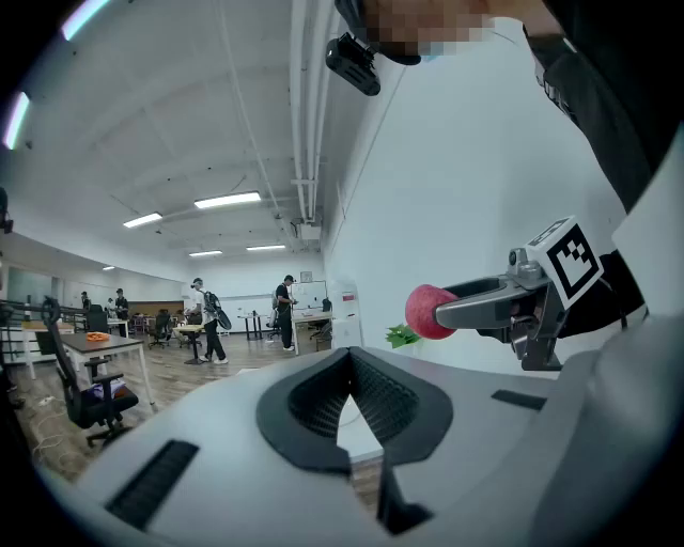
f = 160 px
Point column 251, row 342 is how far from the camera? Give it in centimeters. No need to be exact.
419 centimeters

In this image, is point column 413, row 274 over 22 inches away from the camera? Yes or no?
yes

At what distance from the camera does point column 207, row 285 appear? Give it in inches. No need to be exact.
188 inches

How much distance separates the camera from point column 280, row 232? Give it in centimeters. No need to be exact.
498 centimeters

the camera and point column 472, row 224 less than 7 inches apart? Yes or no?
no

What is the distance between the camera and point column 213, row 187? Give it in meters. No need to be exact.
2.61 meters

